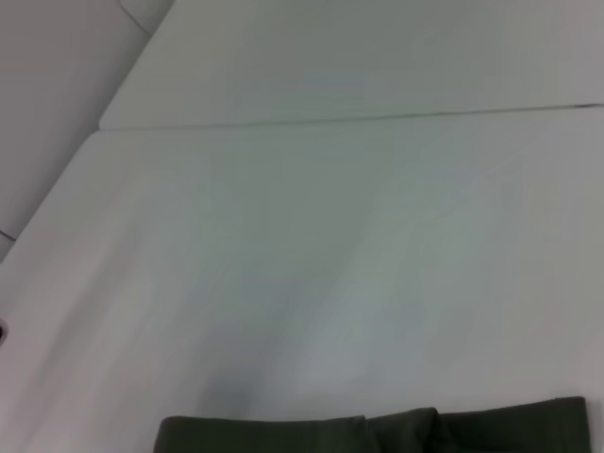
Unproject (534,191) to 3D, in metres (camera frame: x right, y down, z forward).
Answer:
(0.147, -0.025, 0.375)

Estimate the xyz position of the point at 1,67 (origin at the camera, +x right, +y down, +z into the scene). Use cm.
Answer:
(-42.6, -22.4, 80.1)

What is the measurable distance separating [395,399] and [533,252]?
123 mm

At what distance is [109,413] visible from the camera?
1.641ft

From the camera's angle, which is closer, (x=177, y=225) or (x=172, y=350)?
(x=172, y=350)

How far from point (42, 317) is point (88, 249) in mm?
90

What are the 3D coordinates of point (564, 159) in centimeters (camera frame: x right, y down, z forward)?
(16.7, -4.5, 37.5)

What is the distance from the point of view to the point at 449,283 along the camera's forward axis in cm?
37.3

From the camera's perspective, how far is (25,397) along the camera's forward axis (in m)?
0.589

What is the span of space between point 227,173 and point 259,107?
0.089 m

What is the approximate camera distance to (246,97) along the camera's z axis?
2.166ft

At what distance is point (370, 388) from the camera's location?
0.364m

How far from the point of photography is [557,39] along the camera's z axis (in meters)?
0.435

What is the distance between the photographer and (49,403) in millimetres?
559

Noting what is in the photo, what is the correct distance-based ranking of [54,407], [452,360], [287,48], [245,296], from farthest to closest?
[287,48], [54,407], [245,296], [452,360]

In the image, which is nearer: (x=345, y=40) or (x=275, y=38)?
(x=345, y=40)

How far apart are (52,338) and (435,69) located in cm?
47.8

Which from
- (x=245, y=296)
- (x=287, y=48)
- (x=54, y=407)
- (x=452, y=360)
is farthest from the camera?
(x=287, y=48)

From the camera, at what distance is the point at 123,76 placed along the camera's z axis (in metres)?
0.929

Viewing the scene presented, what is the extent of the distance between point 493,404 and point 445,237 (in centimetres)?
12.0

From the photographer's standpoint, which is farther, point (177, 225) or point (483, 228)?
point (177, 225)

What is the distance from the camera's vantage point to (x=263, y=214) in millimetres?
523

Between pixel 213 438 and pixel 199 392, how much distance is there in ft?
0.276
